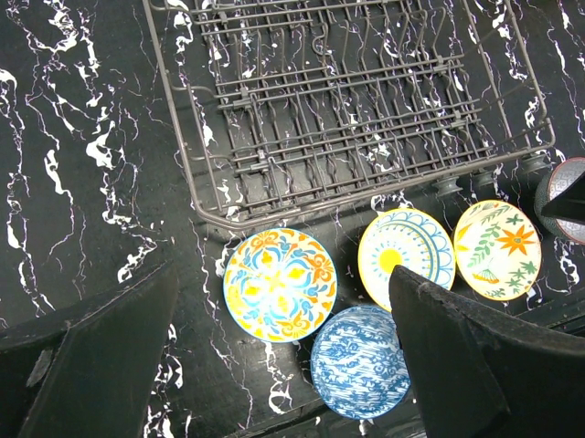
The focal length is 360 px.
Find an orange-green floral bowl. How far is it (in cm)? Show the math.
Location: (496, 244)
Edge pixels: (489, 201), (506, 300)
Size in the image = sqrt((506 - 489)**2 + (300 - 201)**2) = 100 px
Physical size ~ 12.3 cm
Depth = focal length * physical size / size in the image = 360 * 12.3 / 100 = 44.3 cm
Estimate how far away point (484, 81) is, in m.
0.527
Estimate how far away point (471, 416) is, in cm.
8.5
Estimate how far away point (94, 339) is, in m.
0.082
